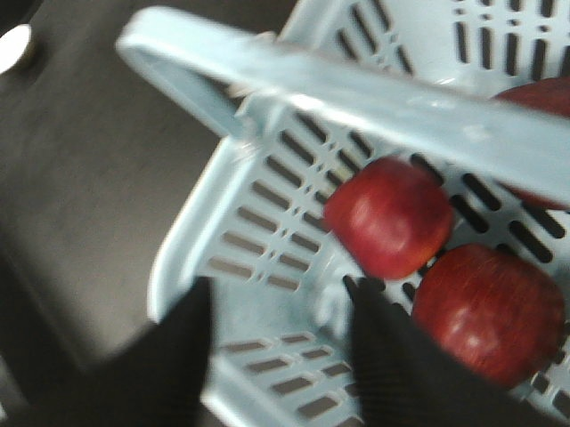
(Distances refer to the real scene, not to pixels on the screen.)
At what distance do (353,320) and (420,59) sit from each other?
0.790 ft

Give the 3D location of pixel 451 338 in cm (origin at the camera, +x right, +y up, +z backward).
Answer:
(9.1, -7.4, -24.0)

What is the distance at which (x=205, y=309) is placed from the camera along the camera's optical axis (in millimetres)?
110

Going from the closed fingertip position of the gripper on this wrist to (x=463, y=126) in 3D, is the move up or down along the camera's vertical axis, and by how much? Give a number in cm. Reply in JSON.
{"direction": "up", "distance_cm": 4.6}

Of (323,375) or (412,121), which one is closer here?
(412,121)

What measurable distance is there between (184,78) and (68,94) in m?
0.47

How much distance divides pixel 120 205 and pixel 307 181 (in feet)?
0.90

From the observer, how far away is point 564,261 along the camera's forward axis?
274 millimetres

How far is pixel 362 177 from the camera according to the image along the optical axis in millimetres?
275

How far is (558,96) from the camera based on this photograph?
0.26 m

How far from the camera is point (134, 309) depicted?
1.405ft

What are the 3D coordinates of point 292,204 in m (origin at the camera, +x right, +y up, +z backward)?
(0.006, -0.002, -0.278)

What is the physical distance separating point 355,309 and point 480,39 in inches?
9.71

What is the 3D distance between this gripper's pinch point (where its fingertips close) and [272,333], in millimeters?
174

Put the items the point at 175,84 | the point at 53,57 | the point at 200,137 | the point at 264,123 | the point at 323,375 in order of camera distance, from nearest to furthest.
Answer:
the point at 175,84
the point at 264,123
the point at 323,375
the point at 200,137
the point at 53,57

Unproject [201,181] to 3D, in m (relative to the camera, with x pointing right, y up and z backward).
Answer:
(-0.043, 0.010, -0.235)

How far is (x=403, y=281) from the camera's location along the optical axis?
0.31 meters

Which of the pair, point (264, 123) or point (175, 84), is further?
point (264, 123)

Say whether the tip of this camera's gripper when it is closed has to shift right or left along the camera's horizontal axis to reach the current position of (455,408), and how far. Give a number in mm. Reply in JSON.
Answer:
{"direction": "right", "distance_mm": 24}

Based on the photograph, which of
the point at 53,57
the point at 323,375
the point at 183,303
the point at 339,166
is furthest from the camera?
the point at 53,57

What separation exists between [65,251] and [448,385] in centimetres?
49.6

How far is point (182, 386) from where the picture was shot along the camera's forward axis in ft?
0.31

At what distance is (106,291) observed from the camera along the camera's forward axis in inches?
17.66

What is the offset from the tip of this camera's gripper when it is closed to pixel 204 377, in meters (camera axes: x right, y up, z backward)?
(-0.021, -0.016, 0.004)

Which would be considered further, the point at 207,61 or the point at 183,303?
the point at 207,61

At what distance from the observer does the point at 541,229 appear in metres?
0.28

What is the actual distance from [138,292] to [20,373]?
0.12 metres
